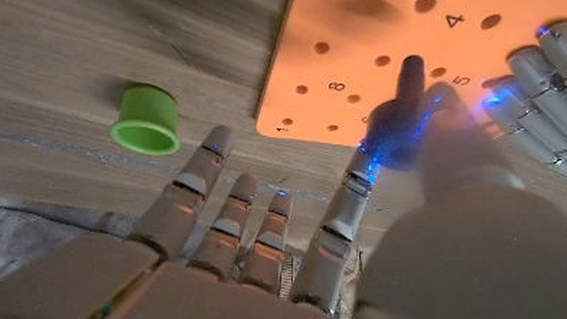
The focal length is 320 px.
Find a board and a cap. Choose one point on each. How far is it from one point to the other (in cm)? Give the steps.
Board: pixel (563, 9), depth ≈ 16.6 cm
Cap: pixel (144, 117), depth ≈ 23.1 cm
Difference across the image ≈ 24.5 cm
Depth difference = 23.1 - 16.6 = 6.5 cm
Distance = sqrt(difference across the image^2 + depth difference^2) = sqrt(24.5^2 + 6.5^2) = 25.3 cm
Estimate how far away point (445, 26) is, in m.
0.178
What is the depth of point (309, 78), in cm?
21.9
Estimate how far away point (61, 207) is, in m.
0.547
